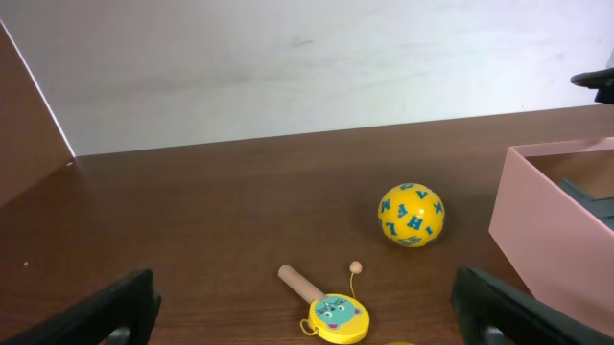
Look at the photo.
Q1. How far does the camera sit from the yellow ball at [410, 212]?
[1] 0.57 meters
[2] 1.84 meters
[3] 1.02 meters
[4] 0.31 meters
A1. [4]

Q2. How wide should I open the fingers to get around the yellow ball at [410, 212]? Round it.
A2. 0.07 meters

